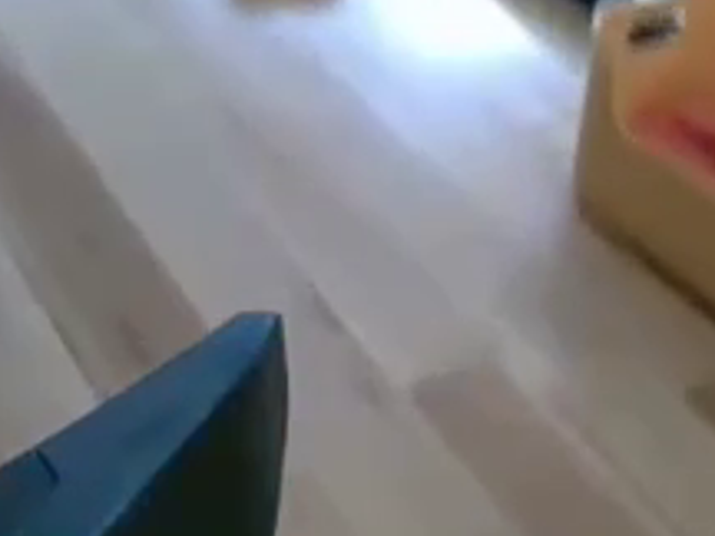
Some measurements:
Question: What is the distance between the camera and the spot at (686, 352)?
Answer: Approximately 15.7 inches.

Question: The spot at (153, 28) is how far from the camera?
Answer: Approximately 19.8 inches.

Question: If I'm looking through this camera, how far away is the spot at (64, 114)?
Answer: Approximately 17.1 inches.

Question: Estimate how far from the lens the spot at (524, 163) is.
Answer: Approximately 18.7 inches.

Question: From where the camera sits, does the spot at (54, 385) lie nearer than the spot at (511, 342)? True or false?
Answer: True.

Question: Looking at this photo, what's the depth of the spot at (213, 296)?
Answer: Approximately 14.7 inches.

